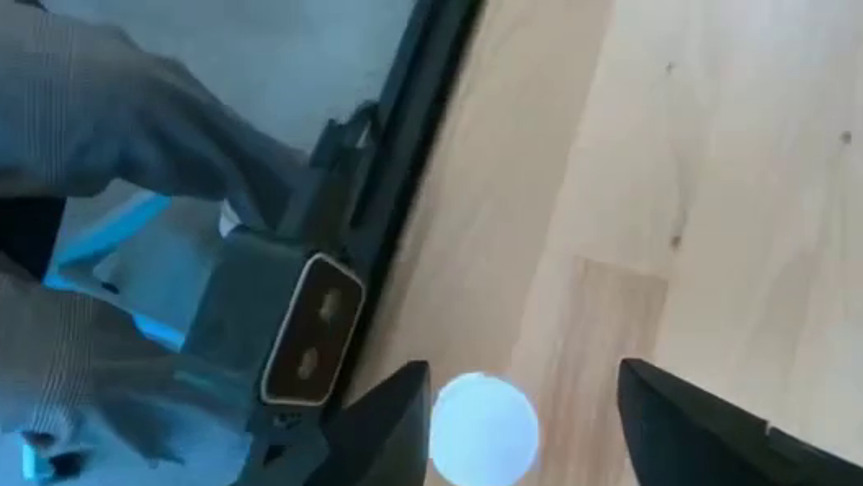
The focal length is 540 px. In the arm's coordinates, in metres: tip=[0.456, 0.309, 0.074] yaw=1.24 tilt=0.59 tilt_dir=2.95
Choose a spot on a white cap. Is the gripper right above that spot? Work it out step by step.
White cap: at (482, 416)
Where the gripper would land: (537, 398)
Gap right in the picture ≈ -0.014 m
Gap up in the picture ≈ -0.007 m
Picture right, in the arm's axes = (cos(yaw), sin(yaw)) = (cos(1.24), sin(1.24)) = (0.325, 0.946)
Picture up, in the arm's axes = (-sin(yaw), cos(yaw)) = (-0.946, 0.325)
Move = gap right * picture right + gap up * picture up = -0.014 * (0.325, 0.946) + (-0.007) * (-0.946, 0.325) = (0.002, -0.016) m
Goal = tip + move = (0.456, 0.309) + (0.002, -0.016) = (0.458, 0.293) m
Length of the move = sqrt(0.002^2 + (-0.016)^2) = 0.016 m
Lined up (within 0.02 m)? 0.016 < 0.02, so yes
